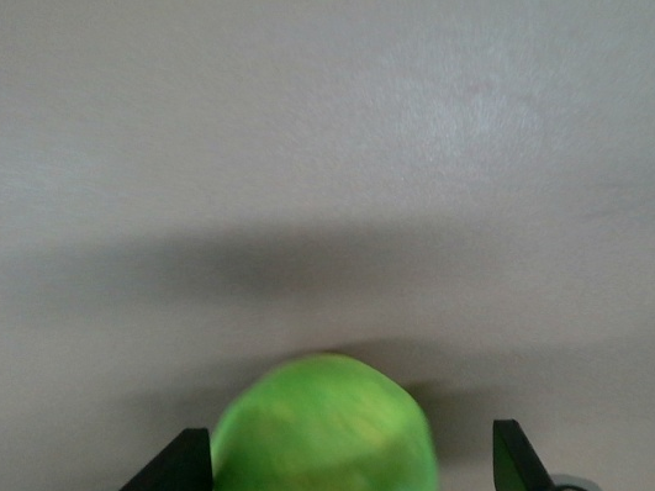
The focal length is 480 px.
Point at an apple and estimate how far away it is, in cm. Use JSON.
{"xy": [325, 458], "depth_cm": 13.6}
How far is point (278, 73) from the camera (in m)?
0.160
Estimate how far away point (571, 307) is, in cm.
17.5
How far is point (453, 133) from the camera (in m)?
0.164
